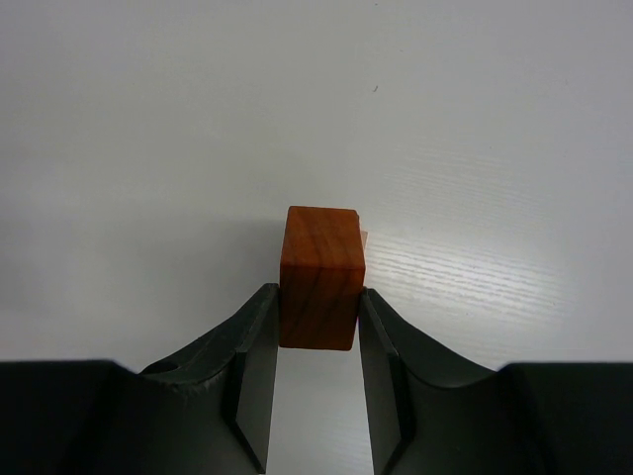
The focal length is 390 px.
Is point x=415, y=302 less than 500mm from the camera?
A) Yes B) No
A
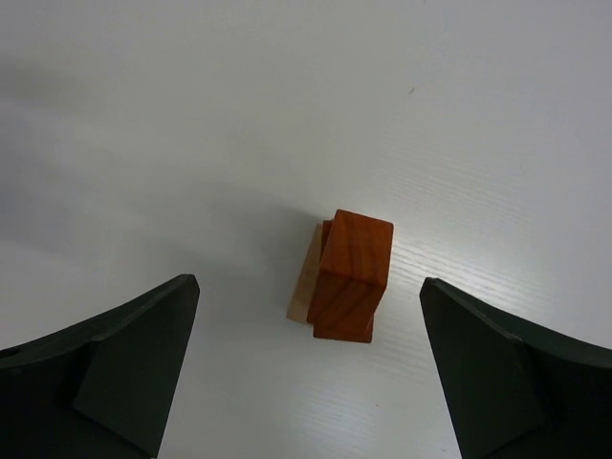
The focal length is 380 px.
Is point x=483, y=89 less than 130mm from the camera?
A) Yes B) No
B
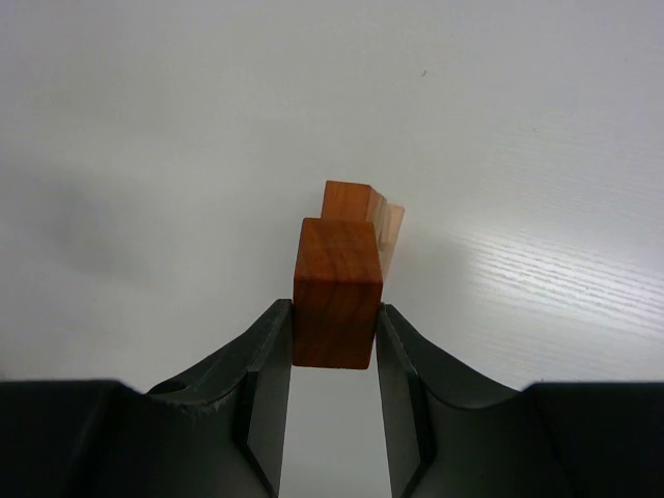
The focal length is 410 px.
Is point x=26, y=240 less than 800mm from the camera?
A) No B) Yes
B
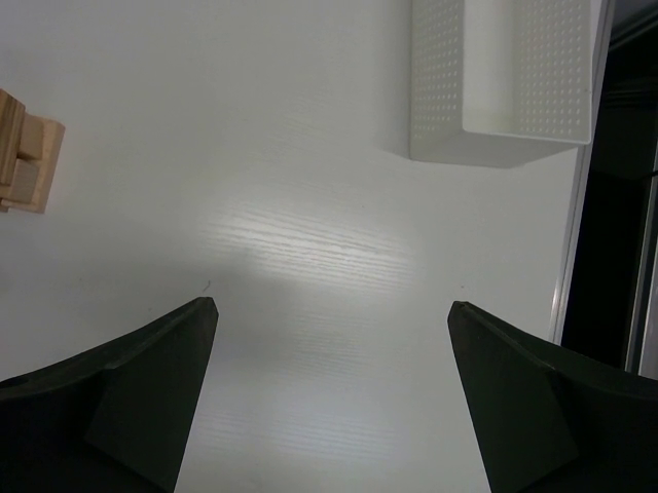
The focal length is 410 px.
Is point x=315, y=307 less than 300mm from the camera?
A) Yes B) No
B
